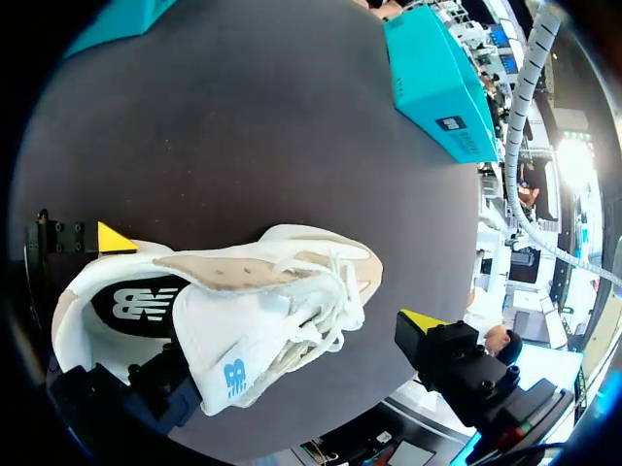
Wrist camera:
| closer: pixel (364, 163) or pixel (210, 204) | pixel (210, 204) |
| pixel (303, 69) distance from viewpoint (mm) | 191 |
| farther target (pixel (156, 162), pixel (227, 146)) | pixel (227, 146) |
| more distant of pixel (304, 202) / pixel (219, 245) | pixel (304, 202) |
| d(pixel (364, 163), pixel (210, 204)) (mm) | 200 |
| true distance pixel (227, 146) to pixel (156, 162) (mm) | 70 |
